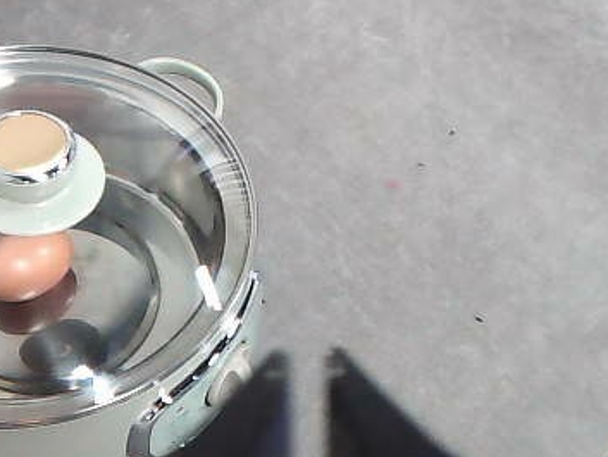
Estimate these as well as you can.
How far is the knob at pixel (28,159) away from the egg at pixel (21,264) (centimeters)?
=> Estimated: 8.6 centimeters.
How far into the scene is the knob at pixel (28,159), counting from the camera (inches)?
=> The knob at pixel (28,159) sits about 14.8 inches away.
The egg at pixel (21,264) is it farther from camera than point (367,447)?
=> Yes.
